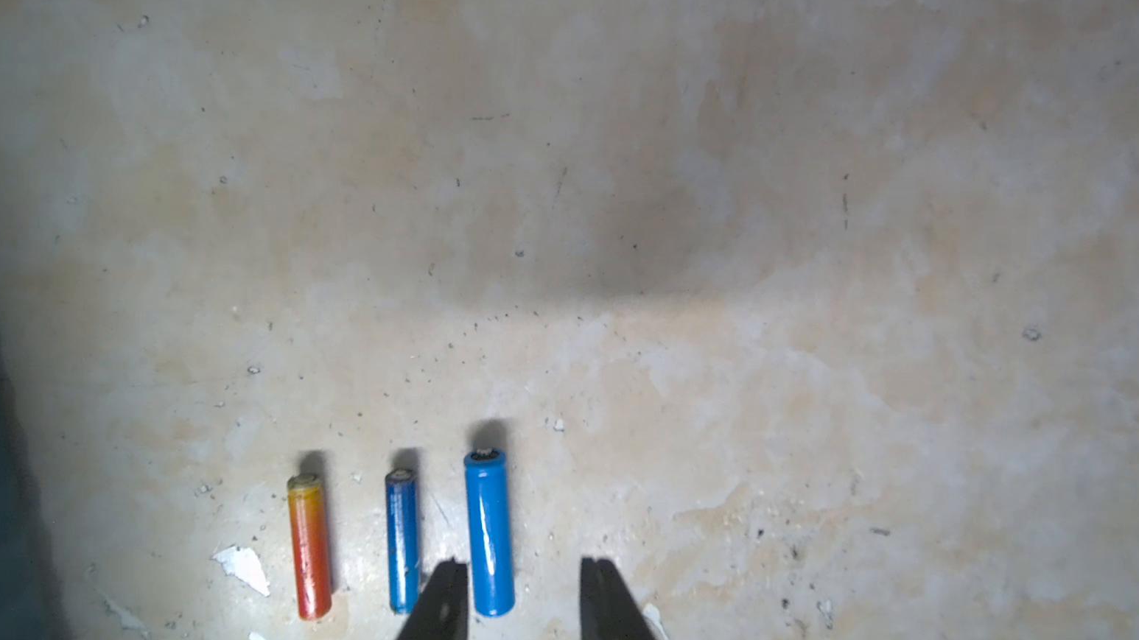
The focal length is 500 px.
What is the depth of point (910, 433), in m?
0.18
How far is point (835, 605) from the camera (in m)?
0.18
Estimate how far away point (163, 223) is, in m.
0.15
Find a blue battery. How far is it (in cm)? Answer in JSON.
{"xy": [485, 465], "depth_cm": 15.6}
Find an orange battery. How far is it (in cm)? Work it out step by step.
Pixel: (304, 487)
Endpoints: (304, 473), (317, 618)
Apparent size = sqrt((317 - 304)^2 + (618 - 473)^2) = 146 px
True size: about 4.4 cm
Depth = focal length * true size / apparent size = 500 * 4.4 / 146 = 15.1 cm
